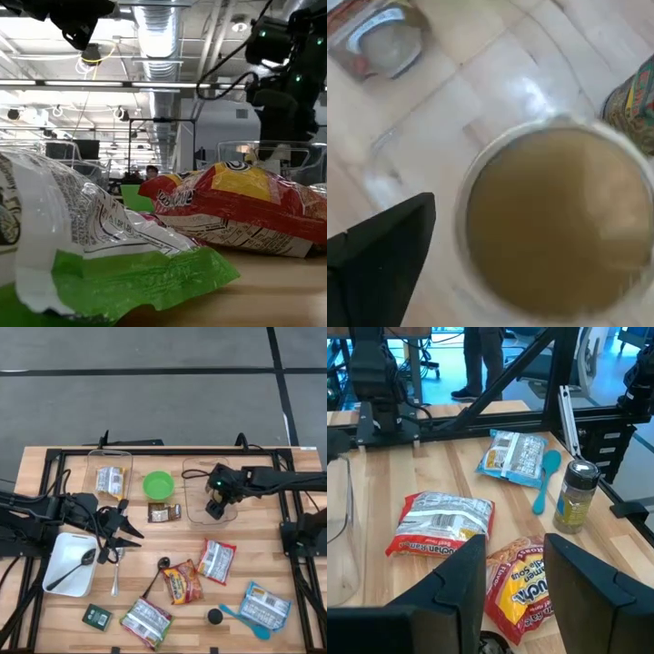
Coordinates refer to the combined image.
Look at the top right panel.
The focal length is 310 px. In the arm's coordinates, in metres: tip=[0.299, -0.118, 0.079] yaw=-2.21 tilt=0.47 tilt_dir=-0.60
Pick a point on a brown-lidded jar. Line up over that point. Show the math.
Brown-lidded jar: at (560, 216)
Spot straight below the gripper: (547, 208)
Error right in the picture ≈ 0.001 m
Error up in the picture ≈ 0.000 m
Picture right, in the arm's axes = (cos(yaw), sin(yaw)) = (cos(-2.21), sin(-2.21)) = (-0.597, -0.803)
Picture up, in the arm's axes = (-sin(yaw), cos(yaw)) = (0.803, -0.597)
Move = error right × picture right + error up × picture up = 0.001 × (-0.597, -0.803) + 0.000 × (0.803, -0.597) = (-0.001, -0.001) m
Target = tip + move = (0.299, -0.118) + (-0.001, -0.001) = (0.298, -0.119) m
Distance to move = √((-0.001)² + (-0.001)²) = 0.001 m
Lined up before moving (within 0.02 m)? 0.001 < 0.02, so yes
